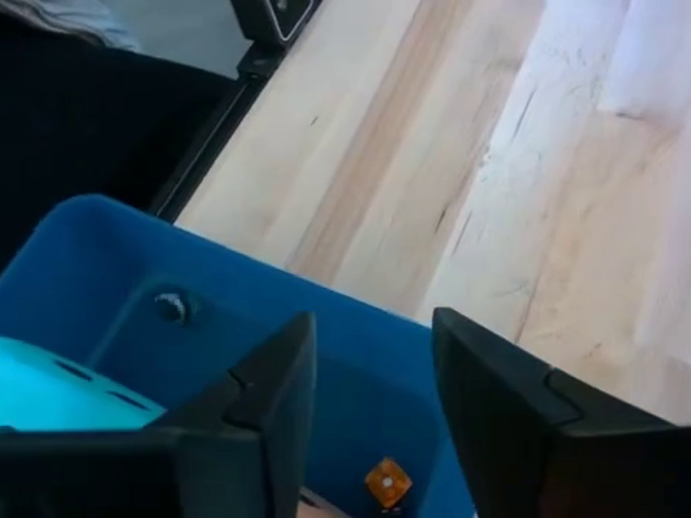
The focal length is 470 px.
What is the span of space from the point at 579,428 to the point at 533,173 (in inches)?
8.30

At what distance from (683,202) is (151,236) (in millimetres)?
247

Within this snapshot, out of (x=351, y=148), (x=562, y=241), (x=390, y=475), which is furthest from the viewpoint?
(x=351, y=148)

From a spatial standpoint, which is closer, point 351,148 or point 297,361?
point 297,361

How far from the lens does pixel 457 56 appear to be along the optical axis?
0.284 m

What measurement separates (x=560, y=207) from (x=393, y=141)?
0.095 metres

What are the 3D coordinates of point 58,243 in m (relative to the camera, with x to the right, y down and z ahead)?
(-0.118, -0.006, 0.189)

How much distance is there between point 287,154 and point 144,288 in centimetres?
10.7

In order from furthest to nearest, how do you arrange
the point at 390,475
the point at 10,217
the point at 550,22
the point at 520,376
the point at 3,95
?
the point at 3,95 → the point at 10,217 → the point at 550,22 → the point at 390,475 → the point at 520,376

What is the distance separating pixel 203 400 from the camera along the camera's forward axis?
0.214 ft

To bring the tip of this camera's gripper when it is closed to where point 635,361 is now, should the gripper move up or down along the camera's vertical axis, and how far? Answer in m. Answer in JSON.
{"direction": "down", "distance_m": 0.026}

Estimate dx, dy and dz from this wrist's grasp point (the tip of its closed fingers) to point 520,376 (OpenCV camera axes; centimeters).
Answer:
(1.8, 0.0, -3.8)

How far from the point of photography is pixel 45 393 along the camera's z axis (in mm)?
138

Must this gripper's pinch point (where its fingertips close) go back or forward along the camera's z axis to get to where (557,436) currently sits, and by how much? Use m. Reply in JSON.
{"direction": "back", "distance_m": 0.052}

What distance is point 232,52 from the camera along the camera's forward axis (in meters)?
0.305

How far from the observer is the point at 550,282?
8.66 inches

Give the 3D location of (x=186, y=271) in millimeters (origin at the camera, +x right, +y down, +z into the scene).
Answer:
(-74, 6, 218)

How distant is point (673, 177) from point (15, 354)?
0.295 metres

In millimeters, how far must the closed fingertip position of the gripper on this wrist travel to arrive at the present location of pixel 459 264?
129

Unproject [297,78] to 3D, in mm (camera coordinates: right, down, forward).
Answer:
(-30, -114, 293)

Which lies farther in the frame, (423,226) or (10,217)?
(10,217)

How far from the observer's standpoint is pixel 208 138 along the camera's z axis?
27.9cm

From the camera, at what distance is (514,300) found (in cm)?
21.8

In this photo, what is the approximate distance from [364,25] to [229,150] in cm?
12.4

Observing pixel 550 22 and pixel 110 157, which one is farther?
pixel 110 157

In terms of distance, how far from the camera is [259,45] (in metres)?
0.295

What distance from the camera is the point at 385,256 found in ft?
0.770
